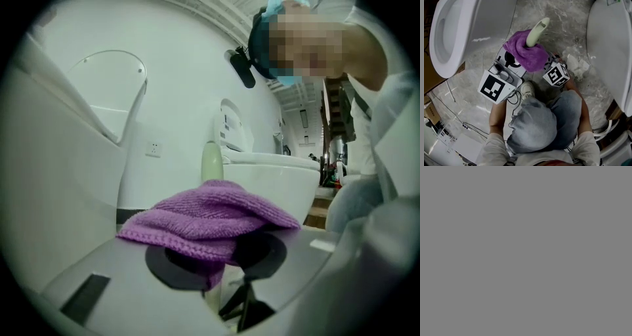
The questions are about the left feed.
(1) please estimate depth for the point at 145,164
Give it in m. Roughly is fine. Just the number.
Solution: 0.51
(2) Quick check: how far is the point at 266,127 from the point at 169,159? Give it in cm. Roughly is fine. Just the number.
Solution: 163
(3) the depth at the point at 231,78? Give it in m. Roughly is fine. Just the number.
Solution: 0.95
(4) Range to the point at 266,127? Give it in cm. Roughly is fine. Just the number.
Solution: 148
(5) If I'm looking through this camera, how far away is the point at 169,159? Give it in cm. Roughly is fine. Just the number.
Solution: 59
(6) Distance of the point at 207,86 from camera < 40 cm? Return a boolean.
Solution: False
